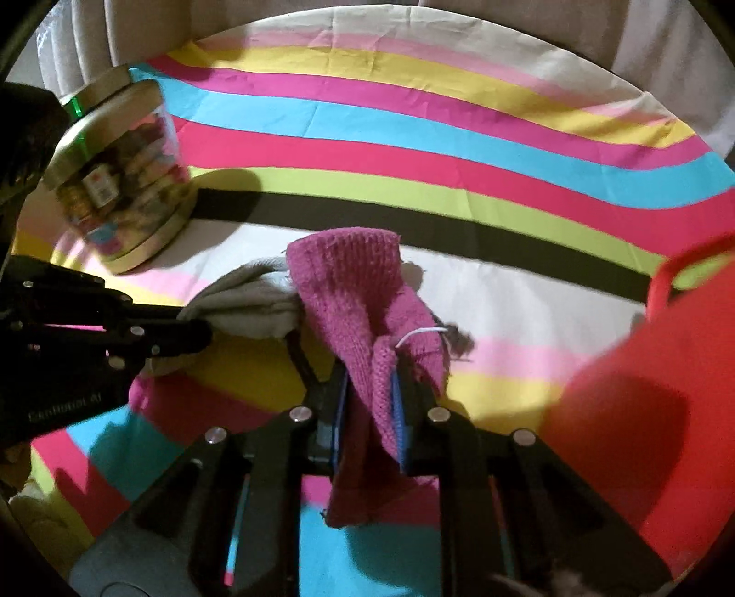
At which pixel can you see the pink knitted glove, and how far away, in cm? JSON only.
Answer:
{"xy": [359, 294], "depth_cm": 12.6}

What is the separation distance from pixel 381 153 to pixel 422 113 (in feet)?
0.314

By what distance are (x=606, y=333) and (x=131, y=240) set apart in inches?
15.34

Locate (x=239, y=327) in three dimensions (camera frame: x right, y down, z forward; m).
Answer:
(-0.069, 0.021, 0.136)

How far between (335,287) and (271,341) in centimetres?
6.8

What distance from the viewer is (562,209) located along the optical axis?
0.786 ft

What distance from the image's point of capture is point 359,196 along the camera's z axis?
239 millimetres

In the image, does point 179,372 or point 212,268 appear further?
point 212,268

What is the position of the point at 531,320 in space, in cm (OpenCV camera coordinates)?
(10.6, 2.2, 16.6)

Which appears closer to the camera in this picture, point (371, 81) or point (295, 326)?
point (295, 326)

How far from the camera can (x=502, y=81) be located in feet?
0.872

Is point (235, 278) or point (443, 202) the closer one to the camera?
point (235, 278)

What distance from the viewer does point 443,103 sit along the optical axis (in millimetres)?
304

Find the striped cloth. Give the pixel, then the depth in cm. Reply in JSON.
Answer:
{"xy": [414, 138], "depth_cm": 29.9}

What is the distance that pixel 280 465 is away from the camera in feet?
0.184

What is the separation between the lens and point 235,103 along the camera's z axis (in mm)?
306

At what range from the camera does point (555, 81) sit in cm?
23.9

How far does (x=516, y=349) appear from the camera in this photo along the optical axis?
15.4 centimetres

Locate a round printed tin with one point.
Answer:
[124,184]

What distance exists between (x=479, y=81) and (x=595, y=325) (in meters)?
0.318
